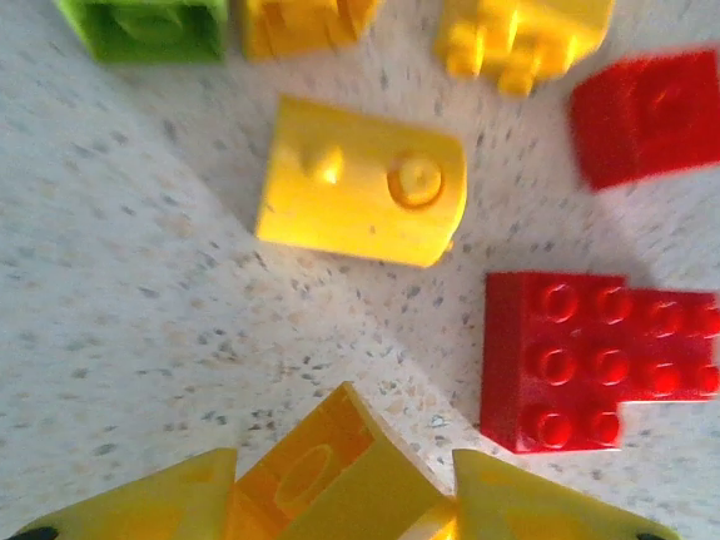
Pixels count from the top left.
> Trimming the picture from its left side, which would disappear sooner: the yellow brick at [519, 43] or the green lego at [120, 30]?
the green lego
> Would sliding the green lego at [120, 30] leftward in the image start closing the horizontal gap to the yellow brick at [519, 43]?
no
